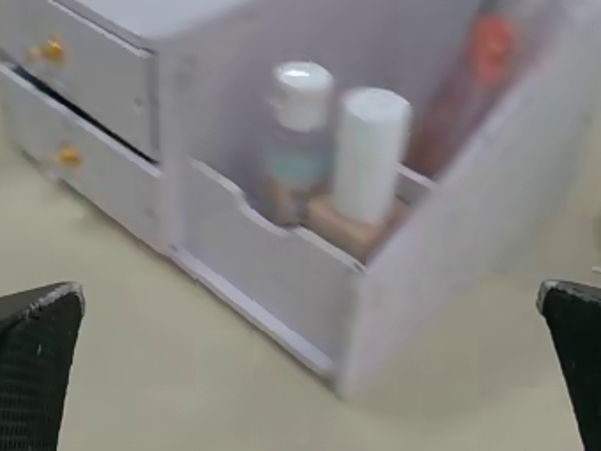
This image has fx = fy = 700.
Operator: From the camera, how far is the point at [135, 94]?
Robot: The depth is 11.6 inches.
Operator: depth of the point at [418, 386]
Robot: Estimated at 11.9 inches.
Operator: Camera-to-point at [410, 184] range?
Robot: The point at [410, 184] sits about 10.6 inches away.
Operator: Quick one: the point at [464, 170] nearer the lens than the point at [18, 301]? Reply YES or NO.
Robot: NO
Operator: Estimate the distance between the camera and the point at [258, 241].
Robot: Roughly 11.5 inches.
Operator: Please tell me the depth of the point at [363, 342] as seen from the camera.
Robot: That's 11.0 inches.
Operator: Estimate how far the point at [135, 94] lies from the point at [258, 241] in the physical scene.
Robot: About 3.2 inches, straight-line.
